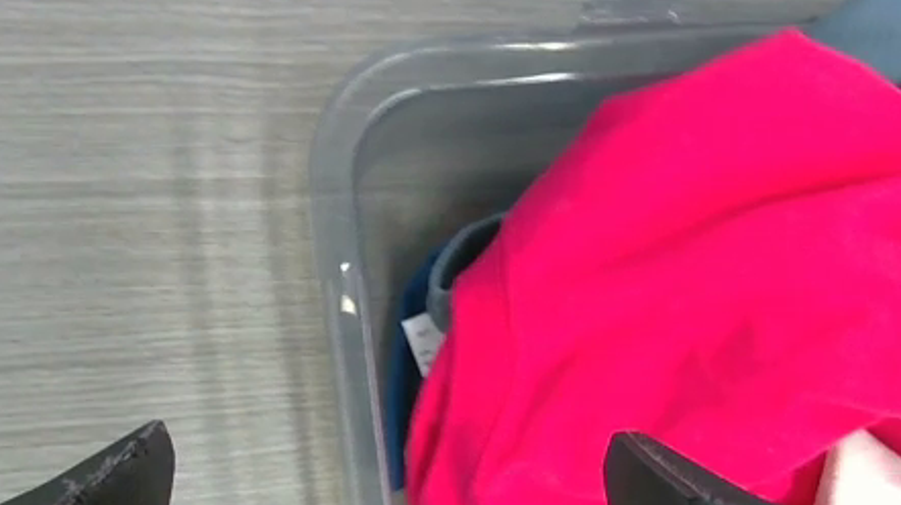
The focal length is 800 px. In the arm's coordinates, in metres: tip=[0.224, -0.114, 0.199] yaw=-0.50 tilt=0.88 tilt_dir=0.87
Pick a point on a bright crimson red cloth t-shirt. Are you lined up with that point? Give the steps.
Bright crimson red cloth t-shirt: pixel (781, 253)
Spot straight below the gripper: (297, 383)
Error right in the image: about 0.132 m
Error up in the image: about 0.044 m
Image right, in the arm's axes = (cos(yaw), sin(yaw)) = (cos(-0.50), sin(-0.50)) = (0.878, -0.479)
Image up, in the arm's axes = (-sin(yaw), cos(yaw)) = (0.479, 0.878)
Move = error right * image right + error up * image up = 0.132 * (0.878, -0.479) + 0.044 * (0.479, 0.878) = (0.137, -0.025) m
Goal = tip + move = (0.224, -0.114) + (0.137, -0.025) = (0.361, -0.139) m
Length of the move = sqrt(0.137^2 + (-0.025)^2) = 0.139 m
Lined up (within 0.02 m)? 0.139 >= 0.02, so no
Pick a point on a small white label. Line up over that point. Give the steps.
Small white label: pixel (422, 334)
Spot straight below the gripper: (297, 383)
Error right in the image: about 0.047 m
Error up in the image: about 0.020 m
Image right, in the arm's axes = (cos(yaw), sin(yaw)) = (cos(-0.50), sin(-0.50)) = (0.878, -0.479)
Image up, in the arm's axes = (-sin(yaw), cos(yaw)) = (0.479, 0.878)
Move = error right * image right + error up * image up = 0.047 * (0.878, -0.479) + 0.020 * (0.479, 0.878) = (0.051, -0.005) m
Goal = tip + move = (0.224, -0.114) + (0.051, -0.005) = (0.275, -0.119) m
Length of the move = sqrt(0.051^2 + (-0.005)^2) = 0.051 m
Lined up before the move (within 0.02 m)? 0.051 >= 0.02, so no
